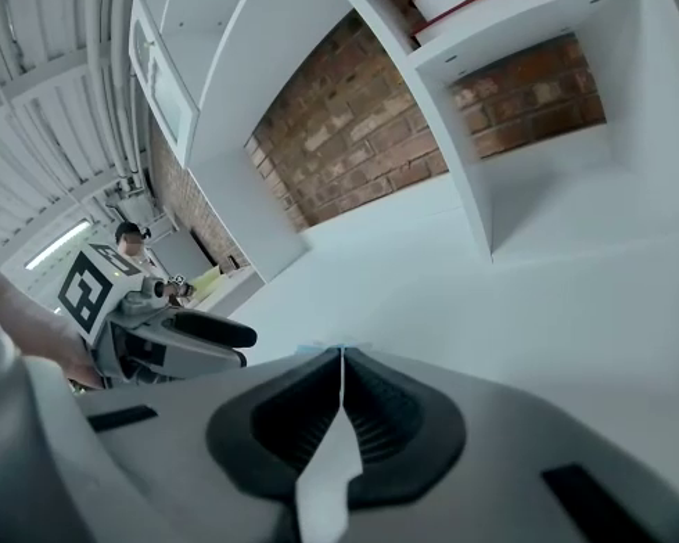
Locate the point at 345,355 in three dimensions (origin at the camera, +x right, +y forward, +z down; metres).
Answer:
(0.003, 0.105, 0.043)

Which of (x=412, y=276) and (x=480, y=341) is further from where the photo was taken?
(x=412, y=276)

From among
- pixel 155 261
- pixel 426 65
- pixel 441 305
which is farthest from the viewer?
pixel 155 261

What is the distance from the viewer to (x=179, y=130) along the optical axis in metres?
0.441

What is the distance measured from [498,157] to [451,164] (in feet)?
0.883

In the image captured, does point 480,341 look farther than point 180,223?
No

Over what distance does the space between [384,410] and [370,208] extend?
1.808 ft

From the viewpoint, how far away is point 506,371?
5.33 inches

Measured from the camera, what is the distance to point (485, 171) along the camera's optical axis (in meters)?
0.355

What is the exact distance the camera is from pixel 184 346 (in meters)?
0.150

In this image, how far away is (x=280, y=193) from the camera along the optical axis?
2.892 feet

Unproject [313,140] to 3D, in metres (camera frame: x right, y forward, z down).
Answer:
(-0.085, 0.606, -0.428)

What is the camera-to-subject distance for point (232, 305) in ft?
3.977

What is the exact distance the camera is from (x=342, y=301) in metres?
0.369

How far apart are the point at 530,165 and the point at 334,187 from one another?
0.565 meters

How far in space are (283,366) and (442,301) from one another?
20.9cm

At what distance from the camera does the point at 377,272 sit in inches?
15.26

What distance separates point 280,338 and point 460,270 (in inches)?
12.49

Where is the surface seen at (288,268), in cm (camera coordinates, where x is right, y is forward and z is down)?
(-19.0, 78.2, -1.1)

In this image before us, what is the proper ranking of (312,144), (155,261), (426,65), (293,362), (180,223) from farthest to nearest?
1. (180,223)
2. (155,261)
3. (312,144)
4. (426,65)
5. (293,362)

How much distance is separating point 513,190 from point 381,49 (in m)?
0.432

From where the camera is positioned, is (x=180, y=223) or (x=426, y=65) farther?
(x=180, y=223)

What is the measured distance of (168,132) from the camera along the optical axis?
49.2 cm
